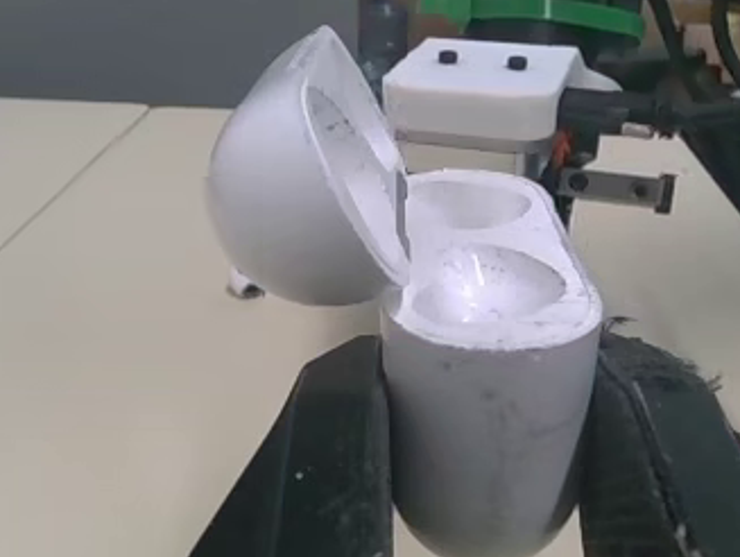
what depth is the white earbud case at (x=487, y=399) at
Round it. Around 8 cm.
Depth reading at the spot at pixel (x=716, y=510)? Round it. It's about 6 cm away.
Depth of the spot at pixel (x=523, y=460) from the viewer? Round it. Roughly 8 cm from the viewpoint.
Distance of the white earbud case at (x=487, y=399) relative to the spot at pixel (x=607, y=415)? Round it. About 1 cm, straight-line.
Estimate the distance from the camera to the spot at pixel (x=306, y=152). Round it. 8 cm from the camera.
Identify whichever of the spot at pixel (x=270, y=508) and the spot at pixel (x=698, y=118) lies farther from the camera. The more distant is the spot at pixel (x=698, y=118).
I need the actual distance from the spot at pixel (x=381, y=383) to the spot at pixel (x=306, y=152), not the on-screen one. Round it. 2 cm
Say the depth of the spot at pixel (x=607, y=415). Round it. Roughly 8 cm.
